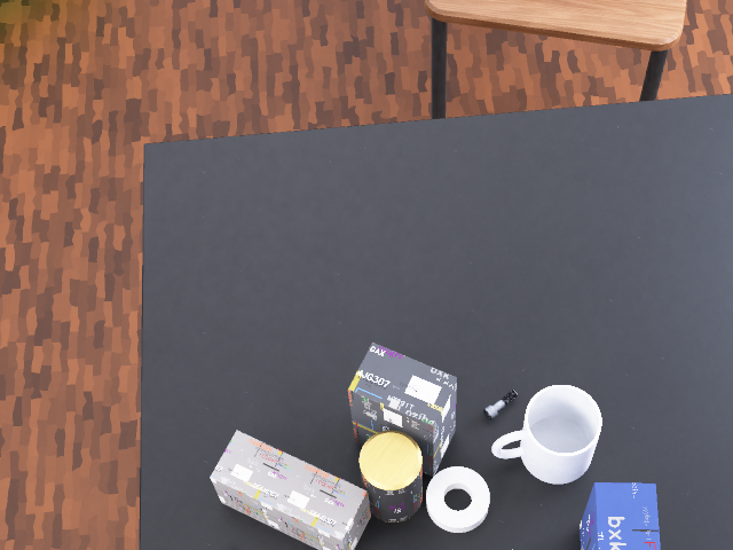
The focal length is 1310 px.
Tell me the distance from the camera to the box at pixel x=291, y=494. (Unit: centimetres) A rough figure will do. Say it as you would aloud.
One hundred thirty-nine centimetres
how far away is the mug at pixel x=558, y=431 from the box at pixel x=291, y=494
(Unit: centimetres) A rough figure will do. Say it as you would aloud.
Thirty-two centimetres
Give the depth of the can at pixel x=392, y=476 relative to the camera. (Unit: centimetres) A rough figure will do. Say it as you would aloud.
One hundred thirty-six centimetres
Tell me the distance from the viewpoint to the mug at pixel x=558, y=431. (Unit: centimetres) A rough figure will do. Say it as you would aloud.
One hundred fifty centimetres
